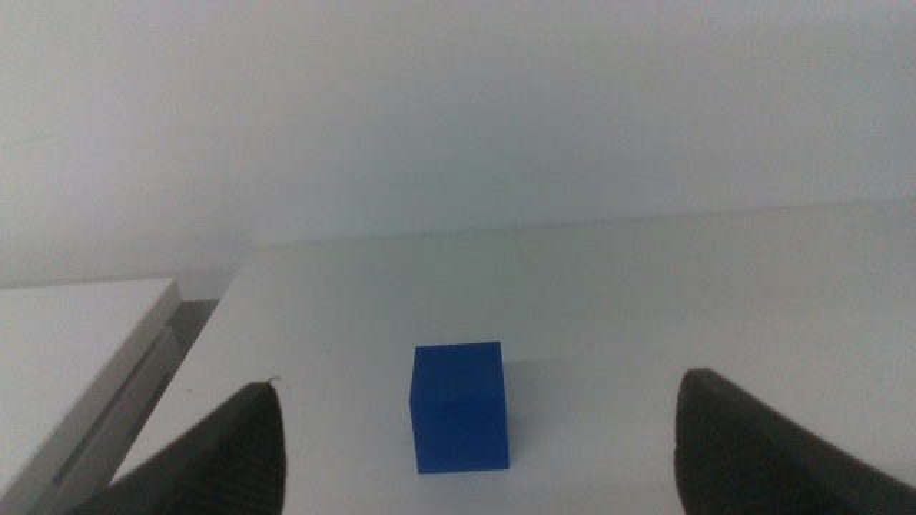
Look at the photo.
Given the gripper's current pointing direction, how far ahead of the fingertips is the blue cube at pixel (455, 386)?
Around 19.7cm to go.

